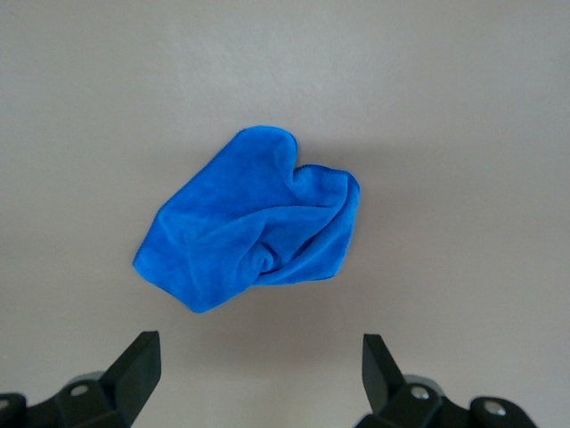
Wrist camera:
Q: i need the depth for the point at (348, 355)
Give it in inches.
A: 19.3 inches.
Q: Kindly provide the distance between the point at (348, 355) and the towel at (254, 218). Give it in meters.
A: 0.246 meters.
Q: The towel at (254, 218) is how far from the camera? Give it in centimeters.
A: 41.1 centimeters.
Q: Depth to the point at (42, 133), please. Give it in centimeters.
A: 39.5 centimeters.
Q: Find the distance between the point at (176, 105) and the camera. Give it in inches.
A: 15.3 inches.
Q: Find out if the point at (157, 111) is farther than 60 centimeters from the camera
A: No.
